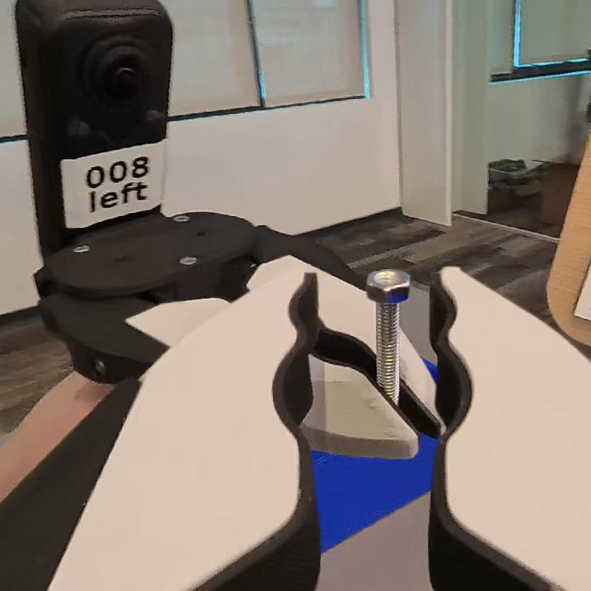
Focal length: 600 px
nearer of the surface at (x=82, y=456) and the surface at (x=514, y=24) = The surface at (x=82, y=456)
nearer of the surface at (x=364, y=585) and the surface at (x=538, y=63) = The surface at (x=364, y=585)
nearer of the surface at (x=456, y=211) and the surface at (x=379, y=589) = The surface at (x=379, y=589)
